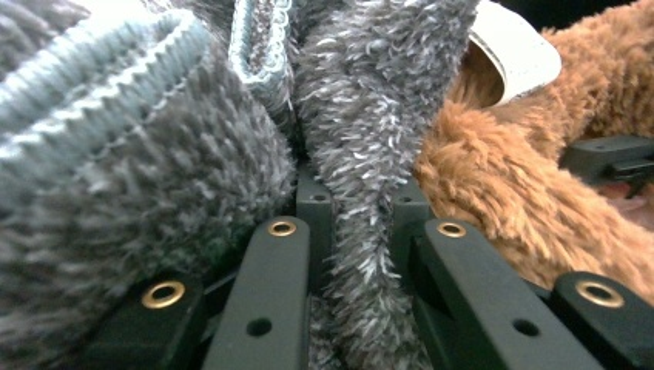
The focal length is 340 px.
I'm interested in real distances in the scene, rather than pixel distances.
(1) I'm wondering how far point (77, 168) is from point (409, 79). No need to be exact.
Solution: 3 inches
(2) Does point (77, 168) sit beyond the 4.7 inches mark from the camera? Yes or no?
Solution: No
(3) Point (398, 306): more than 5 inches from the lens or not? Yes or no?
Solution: No
